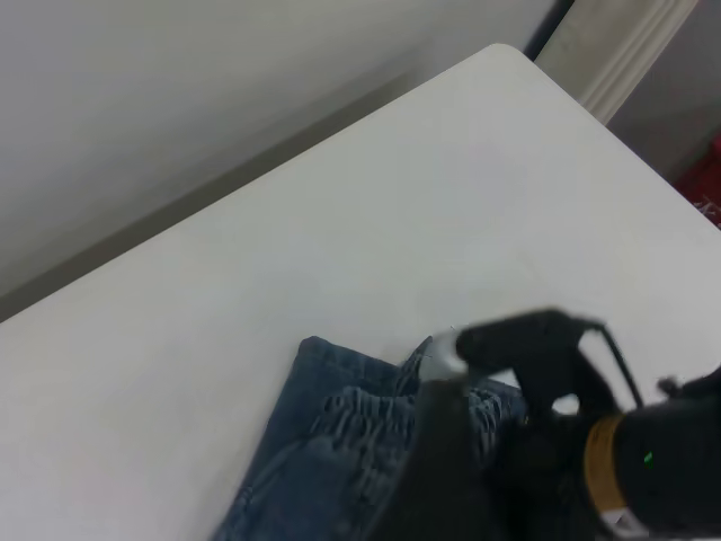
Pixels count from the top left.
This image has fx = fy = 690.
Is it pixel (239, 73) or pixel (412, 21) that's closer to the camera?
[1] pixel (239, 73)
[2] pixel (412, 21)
1
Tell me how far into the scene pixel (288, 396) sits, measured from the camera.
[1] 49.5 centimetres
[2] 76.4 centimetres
1
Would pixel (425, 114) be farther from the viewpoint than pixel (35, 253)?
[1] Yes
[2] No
1
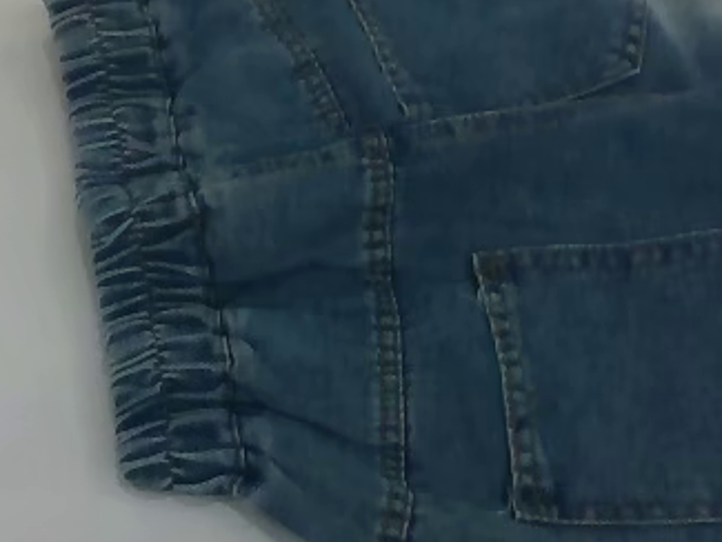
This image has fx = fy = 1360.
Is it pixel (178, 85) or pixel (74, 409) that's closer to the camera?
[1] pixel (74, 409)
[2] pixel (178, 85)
1
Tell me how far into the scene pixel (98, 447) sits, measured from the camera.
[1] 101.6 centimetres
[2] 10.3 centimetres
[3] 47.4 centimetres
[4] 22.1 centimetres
3
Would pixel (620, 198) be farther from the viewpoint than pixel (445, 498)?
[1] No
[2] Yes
2
